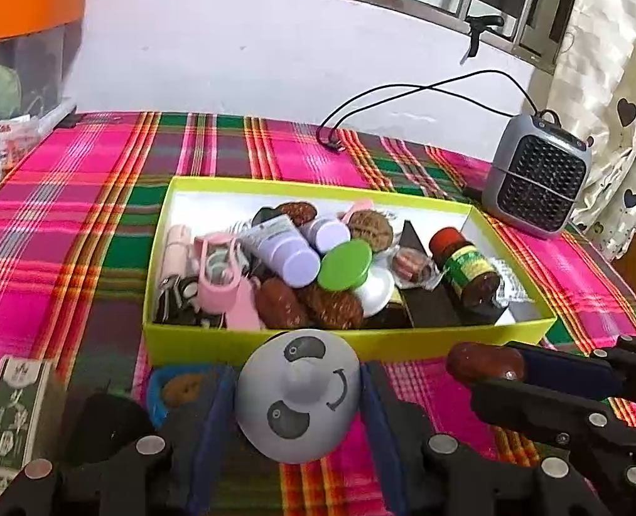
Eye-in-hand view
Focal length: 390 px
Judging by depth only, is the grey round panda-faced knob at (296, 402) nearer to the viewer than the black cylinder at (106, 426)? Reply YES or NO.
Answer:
YES
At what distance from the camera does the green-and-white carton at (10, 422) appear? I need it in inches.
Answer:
Maybe 4.4in.
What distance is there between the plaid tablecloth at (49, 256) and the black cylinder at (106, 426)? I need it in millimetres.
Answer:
Approximately 163mm.
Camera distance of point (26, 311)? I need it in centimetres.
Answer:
I'd say 19.0cm.
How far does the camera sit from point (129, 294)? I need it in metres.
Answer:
Close to 0.225m.
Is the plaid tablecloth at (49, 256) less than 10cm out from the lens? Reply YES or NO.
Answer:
NO
